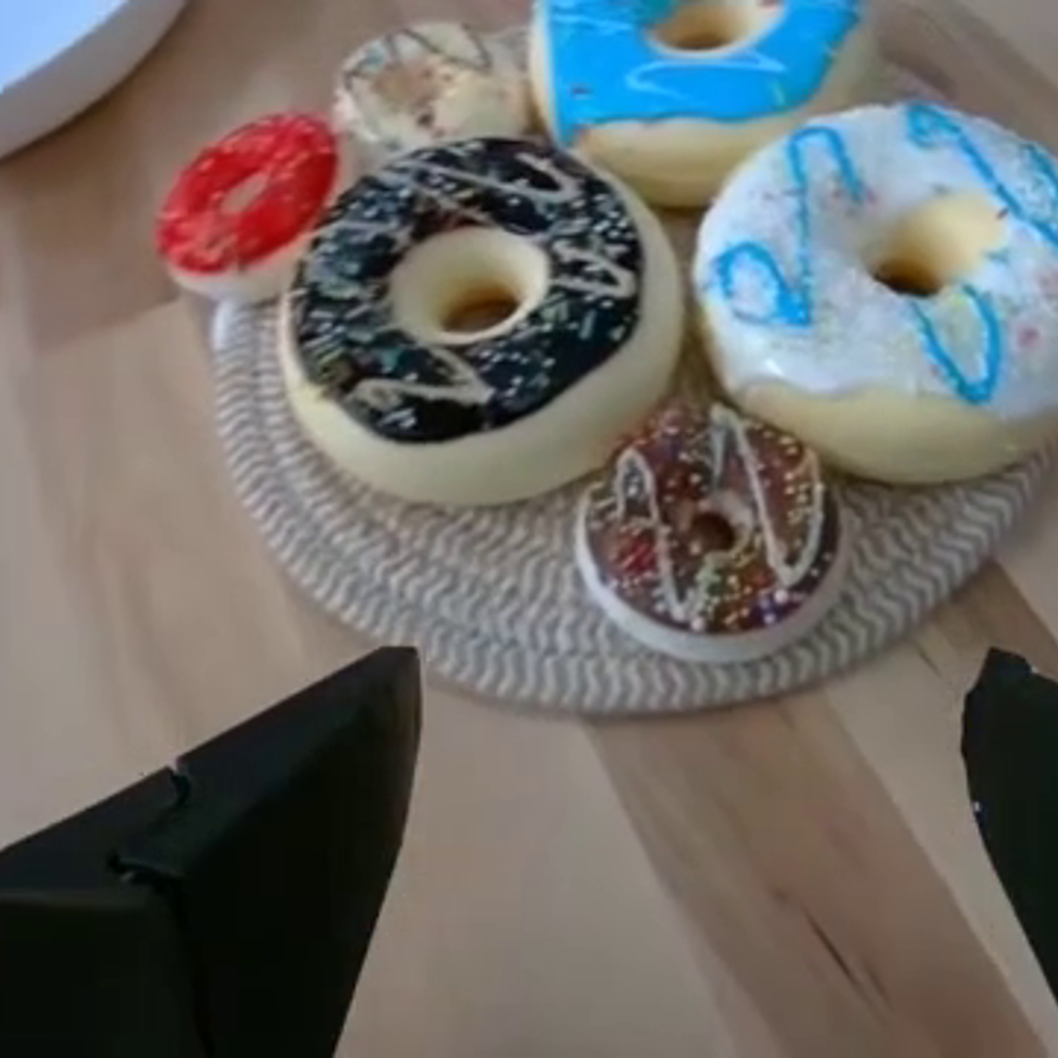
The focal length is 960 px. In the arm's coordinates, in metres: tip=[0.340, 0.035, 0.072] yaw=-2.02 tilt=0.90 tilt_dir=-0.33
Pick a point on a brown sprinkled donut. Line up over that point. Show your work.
Brown sprinkled donut: pixel (703, 524)
Going straight down, the gripper lands at: (739, 841)
Error right in the picture ≈ -0.002 m
Error up in the picture ≈ 0.047 m
Picture right, in the arm's axes = (cos(yaw), sin(yaw)) = (cos(-2.02), sin(-2.02)) = (-0.434, -0.901)
Picture up, in the arm's axes = (-sin(yaw), cos(yaw)) = (0.901, -0.434)
Move = error right · picture right + error up · picture up = -0.002 · (-0.434, -0.901) + 0.047 · (0.901, -0.434) = (0.043, -0.019) m
Target = tip + move = (0.340, 0.035) + (0.043, -0.019) = (0.383, 0.016) m
Distance to move = √(0.043² + (-0.019)²) = 0.047 m
Lined up before the move (within 0.02 m)? 0.047 ≥ 0.02, so no
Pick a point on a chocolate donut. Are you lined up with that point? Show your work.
Chocolate donut: pixel (462, 307)
Going straight down, the gripper lands at: (739, 841)
Error right in the picture ≈ -0.047 m
Error up in the picture ≈ 0.097 m
Picture right, in the arm's axes = (cos(yaw), sin(yaw)) = (cos(-2.02), sin(-2.02)) = (-0.434, -0.901)
Picture up, in the arm's axes = (-sin(yaw), cos(yaw)) = (0.901, -0.434)
Move = error right · picture right + error up · picture up = -0.047 · (-0.434, -0.901) + 0.097 · (0.901, -0.434) = (0.108, 0.000) m
Target = tip + move = (0.340, 0.035) + (0.108, 0.000) = (0.448, 0.035) m
Distance to move = √(0.108² + 0.000²) = 0.108 m
Lined up (within 0.02 m)? 0.108 ≥ 0.02, so no
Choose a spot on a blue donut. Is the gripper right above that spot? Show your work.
Blue donut: pixel (689, 57)
Going straight down, the gripper lands at: (739, 841)
Error right in the picture ≈ 0.001 m
Error up in the picture ≈ 0.154 m
Picture right, in the arm's axes = (cos(yaw), sin(yaw)) = (cos(-2.02), sin(-2.02)) = (-0.434, -0.901)
Picture up, in the arm's axes = (-sin(yaw), cos(yaw)) = (0.901, -0.434)
Move = error right · picture right + error up · picture up = 0.001 · (-0.434, -0.901) + 0.154 · (0.901, -0.434) = (0.138, -0.068) m
Target = tip + move = (0.340, 0.035) + (0.138, -0.068) = (0.478, -0.033) m
Distance to move = √(0.138² + (-0.068)²) = 0.154 m
Lined up (within 0.02 m)? 0.154 ≥ 0.02, so no
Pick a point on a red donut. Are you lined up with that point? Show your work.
Red donut: pixel (248, 189)
Going straight down, the gripper lands at: (739, 841)
Error right in the picture ≈ -0.097 m
Error up in the picture ≈ 0.135 m
Picture right, in the arm's axes = (cos(yaw), sin(yaw)) = (cos(-2.02), sin(-2.02)) = (-0.434, -0.901)
Picture up, in the arm's axes = (-sin(yaw), cos(yaw)) = (0.901, -0.434)
Move = error right · picture right + error up · picture up = -0.097 · (-0.434, -0.901) + 0.135 · (0.901, -0.434) = (0.164, 0.029) m
Target = tip + move = (0.340, 0.035) + (0.164, 0.029) = (0.504, 0.064) m
Distance to move = √(0.164² + 0.029²) = 0.167 m
Lined up (within 0.02 m)? 0.167 ≥ 0.02, so no
